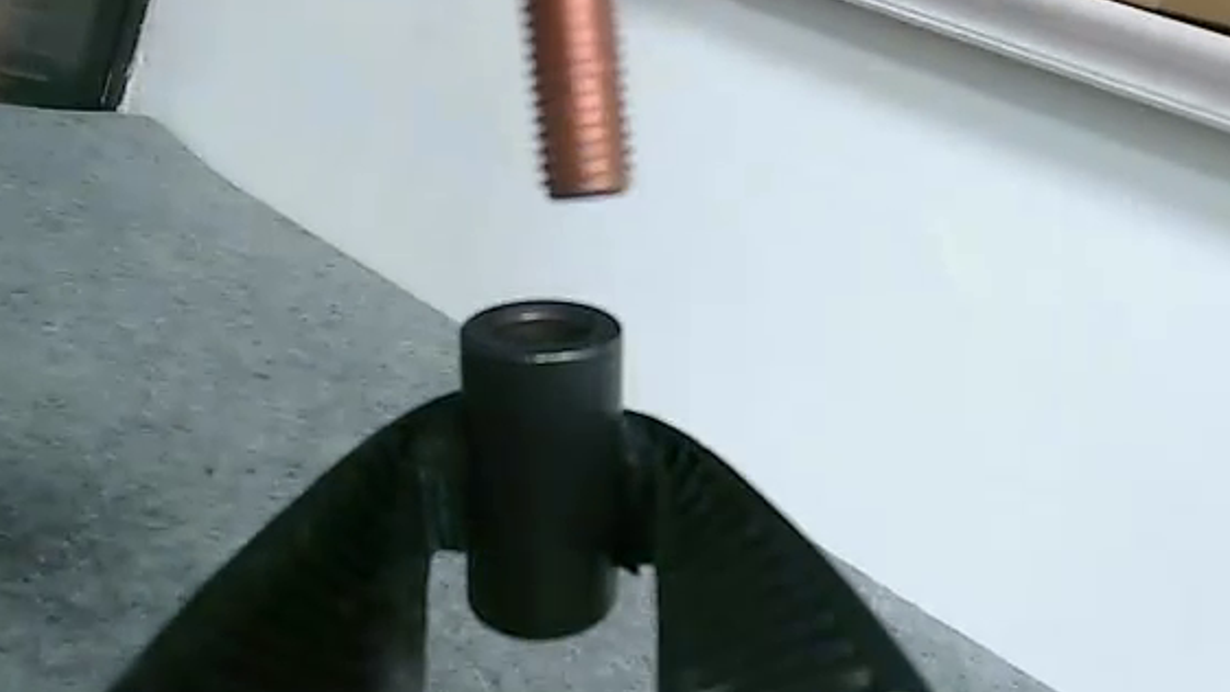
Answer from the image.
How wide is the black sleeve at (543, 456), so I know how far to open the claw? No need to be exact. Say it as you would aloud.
two centimetres

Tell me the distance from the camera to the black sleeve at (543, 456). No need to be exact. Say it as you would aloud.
eleven centimetres

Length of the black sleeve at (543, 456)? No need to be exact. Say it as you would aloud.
four centimetres

